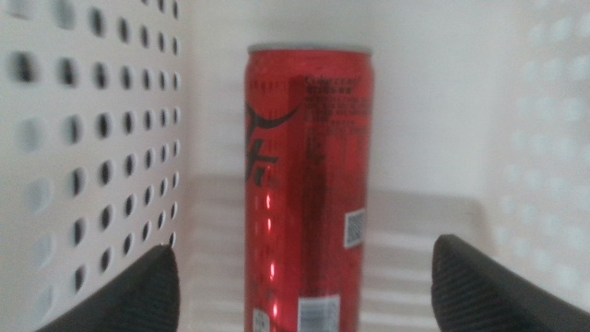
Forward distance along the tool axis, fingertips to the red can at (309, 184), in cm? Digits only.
5.5
